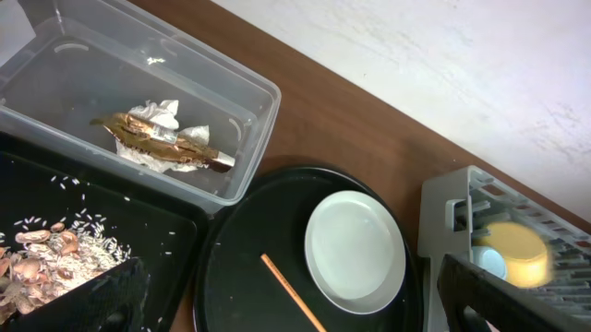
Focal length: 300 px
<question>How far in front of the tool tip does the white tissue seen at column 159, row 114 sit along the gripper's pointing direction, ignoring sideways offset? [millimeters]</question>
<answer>300</answer>
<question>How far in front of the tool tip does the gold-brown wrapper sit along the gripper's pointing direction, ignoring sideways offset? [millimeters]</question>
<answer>272</answer>
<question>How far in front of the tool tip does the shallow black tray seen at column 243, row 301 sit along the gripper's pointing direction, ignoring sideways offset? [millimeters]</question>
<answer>206</answer>
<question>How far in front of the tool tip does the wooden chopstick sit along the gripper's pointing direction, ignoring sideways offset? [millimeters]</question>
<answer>255</answer>
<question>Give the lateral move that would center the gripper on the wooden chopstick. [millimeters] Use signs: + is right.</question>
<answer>-45</answer>
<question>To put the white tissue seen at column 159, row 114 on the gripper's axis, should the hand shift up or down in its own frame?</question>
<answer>down</answer>
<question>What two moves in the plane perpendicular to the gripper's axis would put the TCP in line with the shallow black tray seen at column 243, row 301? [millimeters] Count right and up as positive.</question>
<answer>(-71, -262)</answer>
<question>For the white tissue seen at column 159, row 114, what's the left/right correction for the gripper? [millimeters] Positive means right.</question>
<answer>-175</answer>
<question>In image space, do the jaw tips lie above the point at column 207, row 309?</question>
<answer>yes</answer>
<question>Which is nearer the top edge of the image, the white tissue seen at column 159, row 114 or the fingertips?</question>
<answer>the white tissue seen at column 159, row 114</answer>
